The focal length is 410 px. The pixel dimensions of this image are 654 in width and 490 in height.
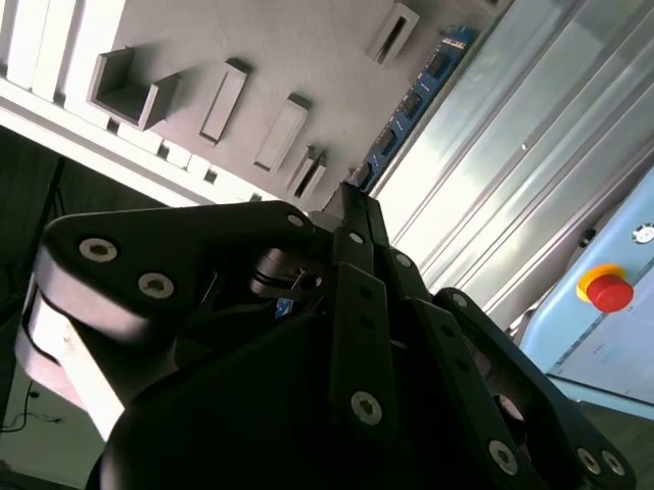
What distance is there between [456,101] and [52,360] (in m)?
0.286

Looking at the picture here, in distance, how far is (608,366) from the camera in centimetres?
37.6

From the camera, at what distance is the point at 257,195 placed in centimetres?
33.1

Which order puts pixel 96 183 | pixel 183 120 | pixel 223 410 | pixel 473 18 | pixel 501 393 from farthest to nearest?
pixel 96 183, pixel 183 120, pixel 473 18, pixel 501 393, pixel 223 410

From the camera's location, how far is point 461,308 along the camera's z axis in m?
0.119

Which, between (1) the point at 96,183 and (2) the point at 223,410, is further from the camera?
(1) the point at 96,183

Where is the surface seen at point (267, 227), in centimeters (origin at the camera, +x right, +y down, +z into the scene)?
(-1.5, -0.4, 10.5)

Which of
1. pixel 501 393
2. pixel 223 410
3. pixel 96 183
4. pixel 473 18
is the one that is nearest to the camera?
pixel 223 410

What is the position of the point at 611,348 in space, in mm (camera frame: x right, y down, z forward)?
(260, 97, 363)

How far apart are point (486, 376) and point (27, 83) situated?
0.350 m

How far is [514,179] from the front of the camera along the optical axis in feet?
1.047

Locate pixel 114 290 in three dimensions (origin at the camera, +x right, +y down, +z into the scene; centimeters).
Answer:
(-3.6, 0.8, 6.8)

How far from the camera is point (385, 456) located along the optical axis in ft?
0.215

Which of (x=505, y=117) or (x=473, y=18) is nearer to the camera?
(x=473, y=18)

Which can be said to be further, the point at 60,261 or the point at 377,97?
the point at 377,97

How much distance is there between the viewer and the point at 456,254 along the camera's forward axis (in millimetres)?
355

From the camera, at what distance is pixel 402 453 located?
2.68 inches

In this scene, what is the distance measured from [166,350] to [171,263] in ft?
0.054

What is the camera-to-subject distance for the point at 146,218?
0.284 feet

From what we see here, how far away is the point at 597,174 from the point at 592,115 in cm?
4.9

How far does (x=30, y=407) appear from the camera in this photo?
155.4 cm

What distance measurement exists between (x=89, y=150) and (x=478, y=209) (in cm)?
31.4

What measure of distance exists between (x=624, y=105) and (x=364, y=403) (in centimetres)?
33.1
